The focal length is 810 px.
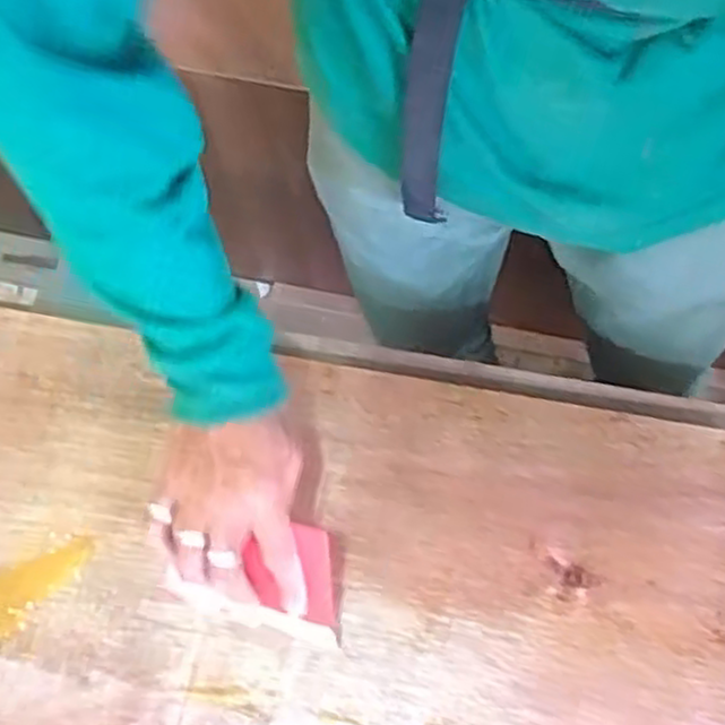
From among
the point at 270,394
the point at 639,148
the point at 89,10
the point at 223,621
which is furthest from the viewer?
the point at 223,621

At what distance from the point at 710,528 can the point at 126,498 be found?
1.387ft

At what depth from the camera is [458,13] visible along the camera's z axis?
1.321 feet

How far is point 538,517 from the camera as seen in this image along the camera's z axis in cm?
57.9

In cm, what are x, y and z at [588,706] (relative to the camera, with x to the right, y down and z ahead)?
(15.4, 23.2, 53.2)

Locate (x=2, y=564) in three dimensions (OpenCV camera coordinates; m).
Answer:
(-0.247, 0.142, 0.593)

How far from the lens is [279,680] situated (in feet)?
1.812

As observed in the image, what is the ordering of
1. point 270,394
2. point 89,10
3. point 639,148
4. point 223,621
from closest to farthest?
point 89,10 → point 639,148 → point 270,394 → point 223,621

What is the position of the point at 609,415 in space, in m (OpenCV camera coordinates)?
(0.191, 0.041, 0.607)

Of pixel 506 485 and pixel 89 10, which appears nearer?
pixel 89 10

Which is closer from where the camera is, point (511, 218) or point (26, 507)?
point (511, 218)

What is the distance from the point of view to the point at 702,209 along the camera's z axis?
0.494m

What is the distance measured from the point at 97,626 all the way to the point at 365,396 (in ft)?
0.800

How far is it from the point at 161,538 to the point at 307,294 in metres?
0.773

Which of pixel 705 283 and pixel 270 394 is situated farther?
pixel 705 283

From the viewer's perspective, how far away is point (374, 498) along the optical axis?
0.594m

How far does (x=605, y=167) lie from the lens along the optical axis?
0.458 metres

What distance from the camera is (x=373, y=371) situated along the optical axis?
631 mm

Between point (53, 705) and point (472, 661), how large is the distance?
0.910 feet

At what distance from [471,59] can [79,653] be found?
0.453 meters

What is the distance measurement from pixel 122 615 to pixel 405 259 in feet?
1.092

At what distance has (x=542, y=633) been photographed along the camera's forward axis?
0.549 metres

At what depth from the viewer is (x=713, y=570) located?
1.819ft
